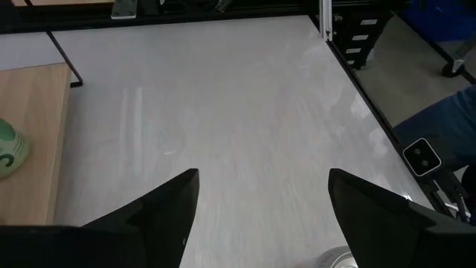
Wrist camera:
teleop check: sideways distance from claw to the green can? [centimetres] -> 25.8cm left.
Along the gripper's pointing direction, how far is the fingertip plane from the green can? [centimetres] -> About 14.4cm.
